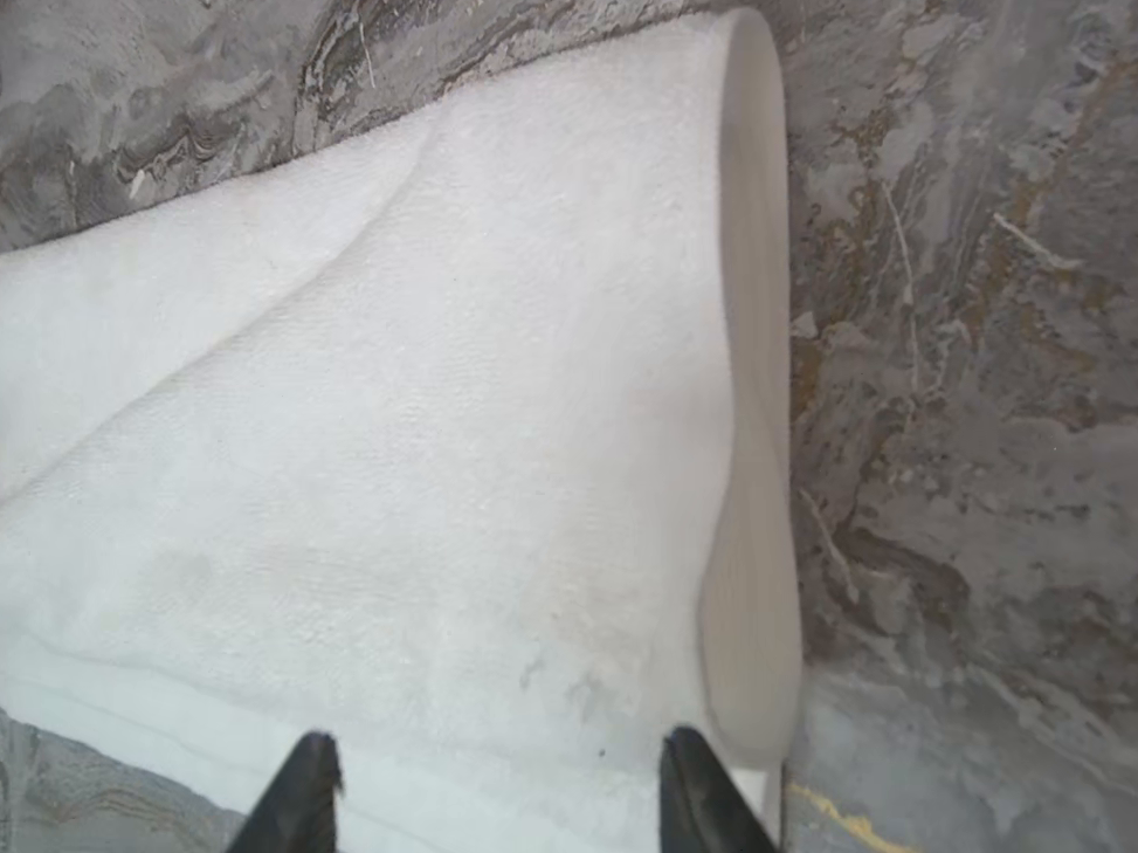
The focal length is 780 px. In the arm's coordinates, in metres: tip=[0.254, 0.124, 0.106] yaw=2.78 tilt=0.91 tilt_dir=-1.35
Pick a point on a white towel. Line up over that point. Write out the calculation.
White towel: pixel (381, 440)
Where the gripper would land: (742, 670)
Gap right in the picture ≈ -0.082 m
Gap up in the picture ≈ 0.050 m
Picture right, in the arm's axes = (cos(yaw), sin(yaw)) = (cos(2.78), sin(2.78)) = (-0.935, 0.354)
Picture up, in the arm's axes = (-sin(yaw), cos(yaw)) = (-0.354, -0.935)
Move = gap right × picture right + gap up × picture up = -0.082 × (-0.935, 0.354) + 0.050 × (-0.354, -0.935) = (0.059, -0.076) m
Target = tip + move = (0.254, 0.124) + (0.059, -0.076) = (0.313, 0.048) m
Length of the move = √(0.059² + (-0.076)²) = 0.096 m
Lined up to begin with (within 0.02 m)? 0.096 ≥ 0.02, so no
